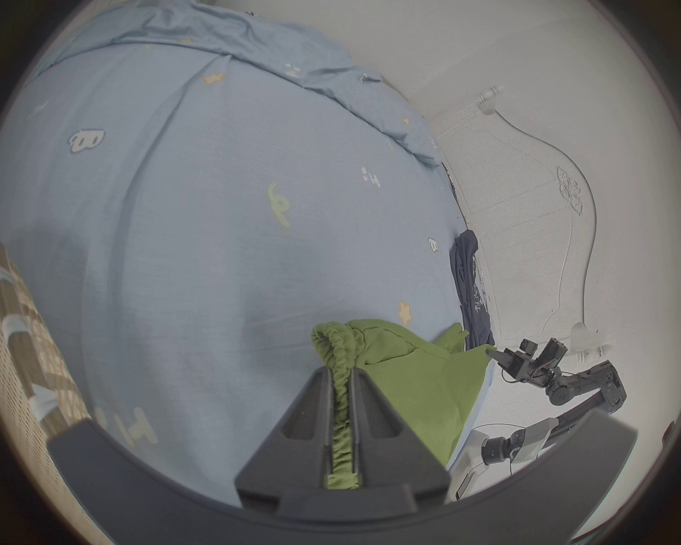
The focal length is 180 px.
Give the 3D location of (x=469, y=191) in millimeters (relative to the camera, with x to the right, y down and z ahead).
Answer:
(668, -420, 789)

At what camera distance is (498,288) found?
0.690 metres

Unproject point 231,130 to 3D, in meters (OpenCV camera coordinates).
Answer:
(-0.125, -0.164, 0.159)

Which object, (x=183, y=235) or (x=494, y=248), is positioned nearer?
(x=183, y=235)

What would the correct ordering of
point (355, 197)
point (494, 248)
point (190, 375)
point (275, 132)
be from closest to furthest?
point (190, 375) → point (275, 132) → point (355, 197) → point (494, 248)

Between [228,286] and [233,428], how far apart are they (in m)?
0.113

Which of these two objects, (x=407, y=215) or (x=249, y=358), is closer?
(x=249, y=358)

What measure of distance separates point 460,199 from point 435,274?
0.731 metres

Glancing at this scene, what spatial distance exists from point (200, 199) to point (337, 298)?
0.537 feet

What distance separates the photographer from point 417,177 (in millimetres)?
501

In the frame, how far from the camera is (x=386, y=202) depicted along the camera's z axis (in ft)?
1.057

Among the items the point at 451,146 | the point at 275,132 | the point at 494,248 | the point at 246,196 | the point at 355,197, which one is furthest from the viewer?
the point at 451,146

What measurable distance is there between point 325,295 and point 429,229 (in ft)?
1.190

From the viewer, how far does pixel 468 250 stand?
52.9cm

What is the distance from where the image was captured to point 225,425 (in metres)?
0.099

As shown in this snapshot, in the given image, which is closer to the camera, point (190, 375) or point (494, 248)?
point (190, 375)

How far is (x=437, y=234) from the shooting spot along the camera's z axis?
0.457 metres

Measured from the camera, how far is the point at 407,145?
0.505 metres

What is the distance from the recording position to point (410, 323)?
0.274 meters

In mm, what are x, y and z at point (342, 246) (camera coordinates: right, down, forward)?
(3, -32, 222)

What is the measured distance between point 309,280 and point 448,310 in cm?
35.9

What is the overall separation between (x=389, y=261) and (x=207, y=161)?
264 mm

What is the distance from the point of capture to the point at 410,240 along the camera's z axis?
1.126 ft
